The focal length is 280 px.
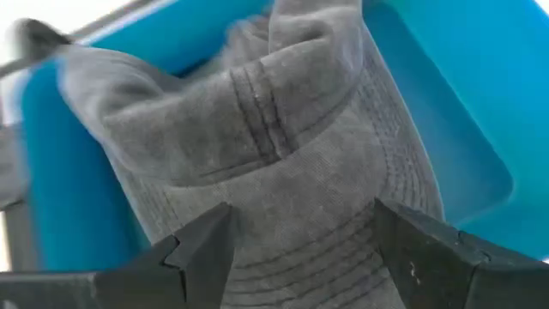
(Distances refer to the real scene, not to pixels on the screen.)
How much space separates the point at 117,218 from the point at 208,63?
120 millimetres

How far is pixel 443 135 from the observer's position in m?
0.175

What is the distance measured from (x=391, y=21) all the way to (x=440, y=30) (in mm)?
40

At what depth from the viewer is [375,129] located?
0.109 m

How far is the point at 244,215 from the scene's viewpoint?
101mm

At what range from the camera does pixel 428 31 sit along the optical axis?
0.579 ft

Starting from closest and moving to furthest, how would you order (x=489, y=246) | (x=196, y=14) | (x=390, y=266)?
(x=489, y=246)
(x=390, y=266)
(x=196, y=14)

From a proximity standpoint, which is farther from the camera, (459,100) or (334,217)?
(459,100)

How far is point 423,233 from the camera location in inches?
2.89

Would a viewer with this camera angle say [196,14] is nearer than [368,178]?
No

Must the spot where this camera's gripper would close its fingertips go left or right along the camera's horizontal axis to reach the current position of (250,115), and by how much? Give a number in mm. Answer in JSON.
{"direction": "left", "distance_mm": 19}

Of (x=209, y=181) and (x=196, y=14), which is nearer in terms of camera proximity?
(x=209, y=181)

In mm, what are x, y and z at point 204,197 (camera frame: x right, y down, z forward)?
(-27, 15, 103)

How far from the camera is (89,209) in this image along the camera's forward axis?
0.163m

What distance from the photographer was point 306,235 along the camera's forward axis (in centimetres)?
9.9

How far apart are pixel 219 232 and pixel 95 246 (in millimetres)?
117

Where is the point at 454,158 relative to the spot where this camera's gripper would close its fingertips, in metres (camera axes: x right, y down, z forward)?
(0.100, -0.018, 0.061)

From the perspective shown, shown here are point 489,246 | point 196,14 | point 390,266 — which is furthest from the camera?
point 196,14

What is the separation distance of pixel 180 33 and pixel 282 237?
0.137 metres

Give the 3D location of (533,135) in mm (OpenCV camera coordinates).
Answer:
(133, -11, 142)

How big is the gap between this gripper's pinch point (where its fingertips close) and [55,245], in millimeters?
125

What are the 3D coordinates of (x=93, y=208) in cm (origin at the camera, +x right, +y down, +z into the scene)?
(-11.0, 3.0, 16.5)

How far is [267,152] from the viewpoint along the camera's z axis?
0.326 ft

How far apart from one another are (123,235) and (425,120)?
0.208m

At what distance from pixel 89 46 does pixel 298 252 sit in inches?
6.09

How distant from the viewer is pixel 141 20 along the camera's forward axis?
0.151m

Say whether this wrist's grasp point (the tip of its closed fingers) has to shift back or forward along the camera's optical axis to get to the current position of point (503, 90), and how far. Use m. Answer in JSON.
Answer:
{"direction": "forward", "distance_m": 0.037}
